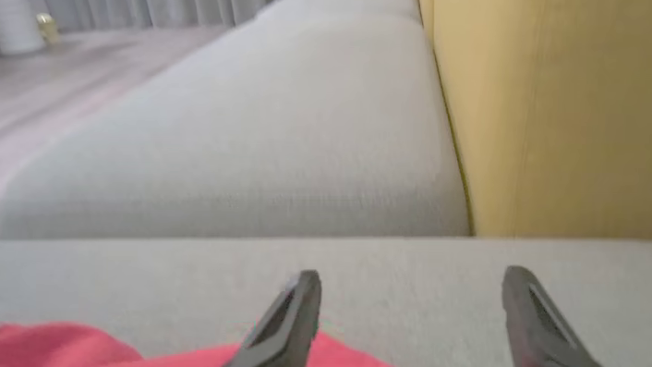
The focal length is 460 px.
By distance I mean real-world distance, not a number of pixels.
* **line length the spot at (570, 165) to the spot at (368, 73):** 48.3 centimetres
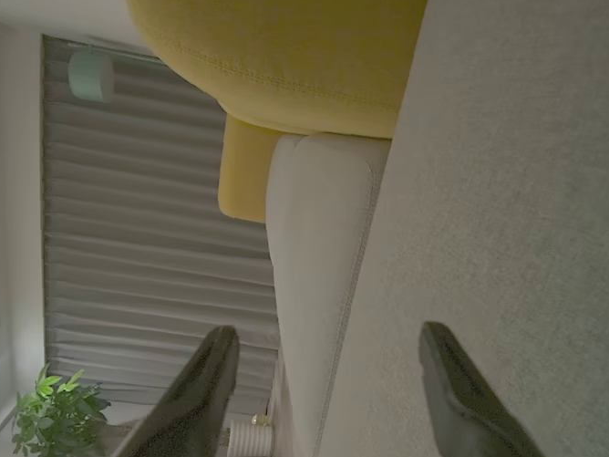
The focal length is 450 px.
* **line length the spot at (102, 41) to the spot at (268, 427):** 315.5 centimetres
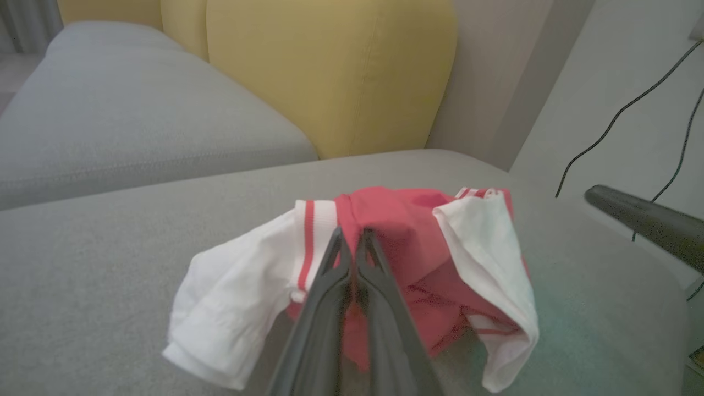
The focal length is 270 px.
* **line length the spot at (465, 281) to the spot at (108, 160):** 50.7 centimetres
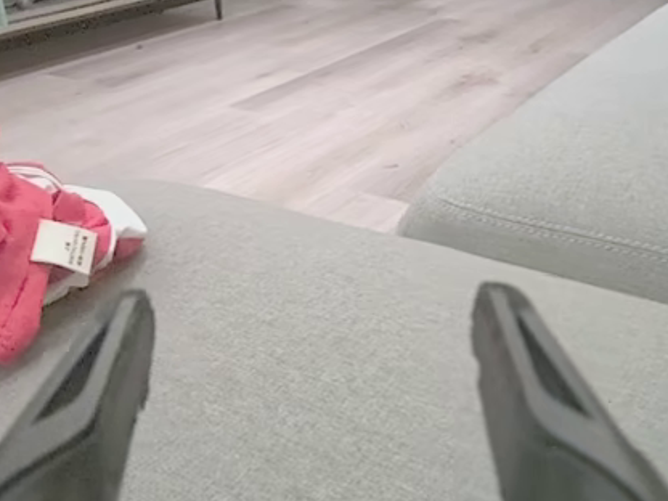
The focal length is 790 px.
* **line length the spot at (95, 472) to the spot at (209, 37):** 286.9 centimetres
